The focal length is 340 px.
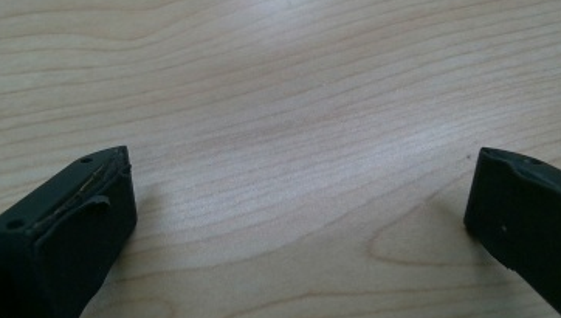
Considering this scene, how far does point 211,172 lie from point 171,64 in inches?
1.75

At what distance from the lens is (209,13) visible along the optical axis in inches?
5.00

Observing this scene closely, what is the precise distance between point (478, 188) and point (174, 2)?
0.122 meters

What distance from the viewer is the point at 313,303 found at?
89 mm

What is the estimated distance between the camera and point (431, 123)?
0.111 m

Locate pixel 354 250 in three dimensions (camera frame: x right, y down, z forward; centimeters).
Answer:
(2.0, 2.5, 9.5)

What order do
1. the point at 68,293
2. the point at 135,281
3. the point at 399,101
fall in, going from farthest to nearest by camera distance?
1. the point at 399,101
2. the point at 135,281
3. the point at 68,293

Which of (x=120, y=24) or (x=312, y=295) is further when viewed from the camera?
(x=120, y=24)

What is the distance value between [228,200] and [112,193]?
3.4cm

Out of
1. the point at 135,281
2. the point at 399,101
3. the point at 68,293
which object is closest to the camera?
the point at 68,293

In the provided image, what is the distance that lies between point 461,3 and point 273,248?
11.8 cm

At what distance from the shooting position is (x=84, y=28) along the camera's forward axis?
12.2 centimetres

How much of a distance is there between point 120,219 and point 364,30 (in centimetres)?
10.5

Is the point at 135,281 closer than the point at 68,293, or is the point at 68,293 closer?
the point at 68,293

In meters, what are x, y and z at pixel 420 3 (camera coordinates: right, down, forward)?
(0.054, -0.060, 0.132)

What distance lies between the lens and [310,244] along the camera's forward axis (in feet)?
0.313

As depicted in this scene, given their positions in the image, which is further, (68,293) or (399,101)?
(399,101)

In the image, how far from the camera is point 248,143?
4.19 inches

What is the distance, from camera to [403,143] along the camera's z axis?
108 millimetres

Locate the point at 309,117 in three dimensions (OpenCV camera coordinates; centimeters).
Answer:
(0.9, -1.4, 11.1)

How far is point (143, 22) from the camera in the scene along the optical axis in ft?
0.408

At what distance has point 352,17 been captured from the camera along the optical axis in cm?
12.8

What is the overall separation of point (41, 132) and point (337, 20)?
11.1 cm
